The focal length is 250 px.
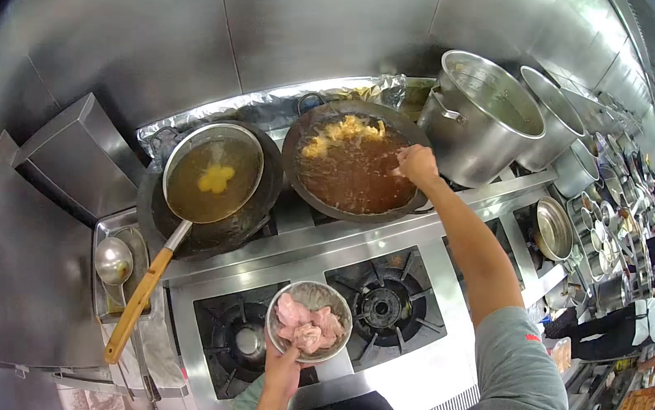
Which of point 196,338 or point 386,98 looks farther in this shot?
point 386,98

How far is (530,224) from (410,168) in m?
0.747

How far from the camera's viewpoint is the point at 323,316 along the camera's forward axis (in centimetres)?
46.6

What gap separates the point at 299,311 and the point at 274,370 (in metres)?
0.140

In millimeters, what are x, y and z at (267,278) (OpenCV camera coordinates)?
(-184, 222, 738)

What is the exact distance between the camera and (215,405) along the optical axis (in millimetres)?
501

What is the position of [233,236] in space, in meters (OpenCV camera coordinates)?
(-0.214, 0.070, 0.549)

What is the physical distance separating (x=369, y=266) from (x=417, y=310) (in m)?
0.202

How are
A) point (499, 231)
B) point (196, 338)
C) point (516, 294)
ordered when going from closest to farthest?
point (516, 294)
point (196, 338)
point (499, 231)

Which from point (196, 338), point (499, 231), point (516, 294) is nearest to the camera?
point (516, 294)

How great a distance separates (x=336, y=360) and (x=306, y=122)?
67.8 cm

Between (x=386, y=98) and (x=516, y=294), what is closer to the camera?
(x=516, y=294)

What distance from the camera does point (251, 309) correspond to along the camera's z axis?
26.08 inches

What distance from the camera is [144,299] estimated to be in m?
0.380

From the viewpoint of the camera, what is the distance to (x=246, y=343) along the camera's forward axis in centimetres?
63.5

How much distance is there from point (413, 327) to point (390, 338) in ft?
0.250

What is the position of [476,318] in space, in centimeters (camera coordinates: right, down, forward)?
(21.3, 15.8, 28.8)

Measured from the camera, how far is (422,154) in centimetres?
52.2

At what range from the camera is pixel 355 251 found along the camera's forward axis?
0.842 metres

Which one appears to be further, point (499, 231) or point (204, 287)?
point (499, 231)

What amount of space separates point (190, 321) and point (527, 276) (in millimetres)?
1197

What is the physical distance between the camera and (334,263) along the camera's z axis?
829 mm

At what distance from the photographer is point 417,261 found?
0.737 meters
